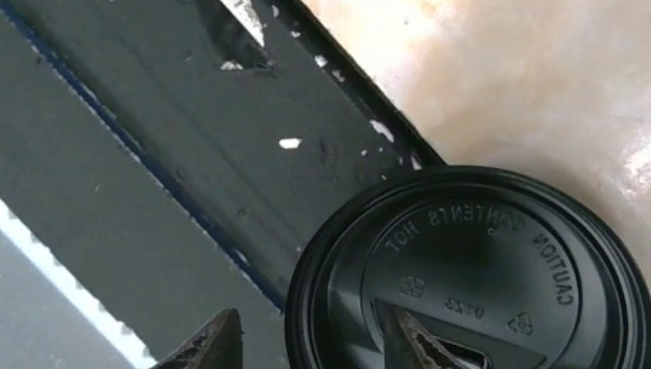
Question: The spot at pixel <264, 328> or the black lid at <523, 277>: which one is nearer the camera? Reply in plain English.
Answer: Of the spot at pixel <264, 328> and the black lid at <523, 277>, the lower depth value goes to the black lid at <523, 277>.

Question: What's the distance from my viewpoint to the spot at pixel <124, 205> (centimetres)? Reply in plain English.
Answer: From the lens, the spot at pixel <124, 205> is about 19.1 centimetres away.

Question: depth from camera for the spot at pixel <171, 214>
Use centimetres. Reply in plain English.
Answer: In this image, the depth of the spot at pixel <171, 214> is roughly 18.8 centimetres.

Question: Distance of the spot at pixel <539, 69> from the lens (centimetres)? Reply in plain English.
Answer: Looking through the camera, the spot at pixel <539, 69> is about 15.0 centimetres away.

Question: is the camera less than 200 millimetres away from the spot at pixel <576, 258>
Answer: Yep.

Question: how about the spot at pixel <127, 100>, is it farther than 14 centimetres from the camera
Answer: Yep.

